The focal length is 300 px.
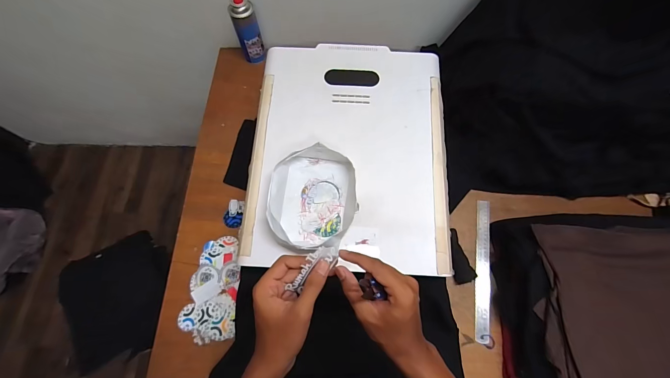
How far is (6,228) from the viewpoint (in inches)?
58.64

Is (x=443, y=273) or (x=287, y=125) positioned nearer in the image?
(x=443, y=273)

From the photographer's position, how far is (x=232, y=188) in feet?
2.538

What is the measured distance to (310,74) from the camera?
68.4cm

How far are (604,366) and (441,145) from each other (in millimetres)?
533

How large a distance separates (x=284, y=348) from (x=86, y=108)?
6.388 ft

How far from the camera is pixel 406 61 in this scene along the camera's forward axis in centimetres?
69.5

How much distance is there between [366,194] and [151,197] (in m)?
1.482

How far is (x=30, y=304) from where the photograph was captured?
138.4 cm

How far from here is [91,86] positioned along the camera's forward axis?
163.6 centimetres

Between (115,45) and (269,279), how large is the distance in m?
1.989

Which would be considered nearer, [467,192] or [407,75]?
[407,75]

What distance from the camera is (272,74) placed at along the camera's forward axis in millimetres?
686

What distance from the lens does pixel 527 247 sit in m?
0.608

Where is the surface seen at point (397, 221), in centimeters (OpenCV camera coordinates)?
(12.2, 6.3, 58.6)

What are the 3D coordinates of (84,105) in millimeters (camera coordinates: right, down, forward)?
(-1361, -454, 1638)

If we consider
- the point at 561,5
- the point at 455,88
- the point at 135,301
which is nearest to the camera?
the point at 561,5

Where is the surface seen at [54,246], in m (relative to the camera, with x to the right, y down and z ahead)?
(-1.357, 0.276, 1.460)

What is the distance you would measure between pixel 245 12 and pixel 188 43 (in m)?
1.399

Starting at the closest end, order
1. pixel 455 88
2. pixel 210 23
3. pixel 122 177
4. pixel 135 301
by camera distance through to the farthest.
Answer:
pixel 455 88, pixel 135 301, pixel 122 177, pixel 210 23

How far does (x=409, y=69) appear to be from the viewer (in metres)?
0.688

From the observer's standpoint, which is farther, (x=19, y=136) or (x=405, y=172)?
(x=19, y=136)

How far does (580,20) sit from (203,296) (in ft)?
2.981
